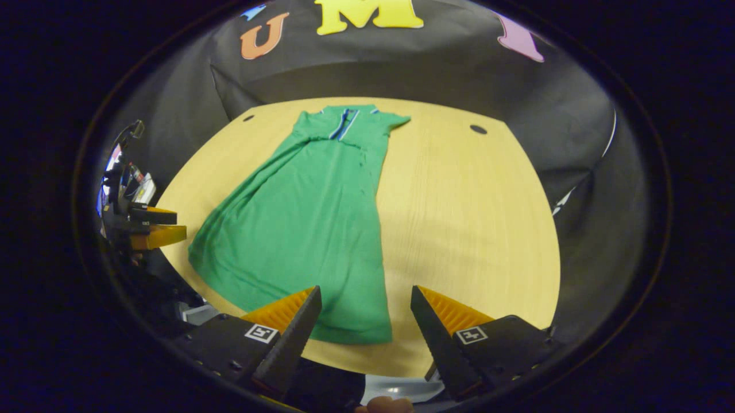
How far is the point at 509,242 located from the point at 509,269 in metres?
0.05

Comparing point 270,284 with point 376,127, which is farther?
point 376,127

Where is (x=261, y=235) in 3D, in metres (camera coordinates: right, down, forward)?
(-0.159, 0.041, 0.239)

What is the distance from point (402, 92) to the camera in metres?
0.49

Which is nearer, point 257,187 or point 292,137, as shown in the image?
point 257,187

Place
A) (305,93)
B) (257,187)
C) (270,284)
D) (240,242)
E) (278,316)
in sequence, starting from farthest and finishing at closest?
1. (305,93)
2. (257,187)
3. (240,242)
4. (270,284)
5. (278,316)

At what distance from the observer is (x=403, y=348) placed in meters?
0.15

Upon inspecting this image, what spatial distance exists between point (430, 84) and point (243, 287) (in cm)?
71.8

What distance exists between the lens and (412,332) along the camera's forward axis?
0.17 m

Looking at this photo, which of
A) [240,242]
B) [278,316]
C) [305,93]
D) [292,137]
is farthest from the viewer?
[305,93]

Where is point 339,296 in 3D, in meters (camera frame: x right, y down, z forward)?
(-0.034, 0.114, 0.193)

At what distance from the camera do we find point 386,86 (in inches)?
18.82

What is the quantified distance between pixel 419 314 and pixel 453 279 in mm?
104

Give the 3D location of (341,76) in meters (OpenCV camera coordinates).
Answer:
(-0.093, -0.520, 0.463)

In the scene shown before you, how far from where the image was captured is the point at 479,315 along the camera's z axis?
0.08 m

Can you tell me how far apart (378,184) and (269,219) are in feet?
0.61

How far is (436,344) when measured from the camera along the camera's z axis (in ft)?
0.25

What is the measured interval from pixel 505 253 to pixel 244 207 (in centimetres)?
42.1

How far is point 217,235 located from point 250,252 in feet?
0.29

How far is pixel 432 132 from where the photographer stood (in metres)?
0.39

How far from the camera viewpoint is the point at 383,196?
0.28 m

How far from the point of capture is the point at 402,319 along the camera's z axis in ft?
0.58

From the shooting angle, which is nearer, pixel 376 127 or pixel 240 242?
pixel 240 242
